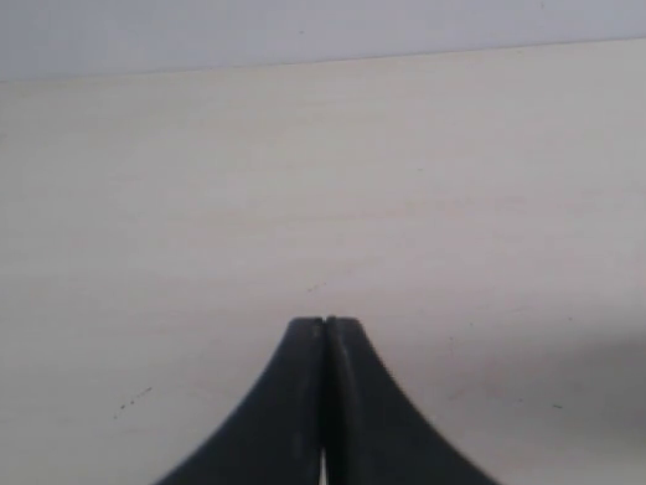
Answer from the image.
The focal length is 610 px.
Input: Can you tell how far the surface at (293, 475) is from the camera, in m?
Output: 0.069 m
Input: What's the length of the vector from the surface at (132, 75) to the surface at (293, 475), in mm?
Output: 665 mm
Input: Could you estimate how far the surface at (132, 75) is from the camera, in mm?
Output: 665 mm
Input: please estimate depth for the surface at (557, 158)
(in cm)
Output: 47.9 cm
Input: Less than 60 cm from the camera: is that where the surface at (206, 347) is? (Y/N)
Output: Y
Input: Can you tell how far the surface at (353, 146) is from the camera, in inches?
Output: 20.2 in
